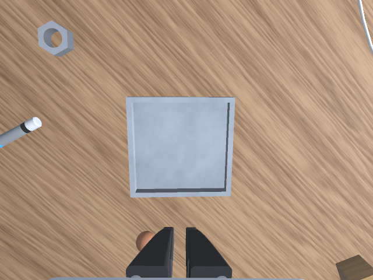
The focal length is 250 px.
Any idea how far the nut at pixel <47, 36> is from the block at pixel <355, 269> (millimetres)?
roughly 514 millimetres
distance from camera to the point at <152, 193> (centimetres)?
Its depth is about 32.3 centimetres.
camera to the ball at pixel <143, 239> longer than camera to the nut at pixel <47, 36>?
Yes.
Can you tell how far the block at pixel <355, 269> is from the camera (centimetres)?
I'd say 35.6 centimetres.
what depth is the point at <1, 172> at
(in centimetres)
I'd say 32.4 centimetres.
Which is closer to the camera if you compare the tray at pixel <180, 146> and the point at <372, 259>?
The tray at pixel <180, 146> is nearer.
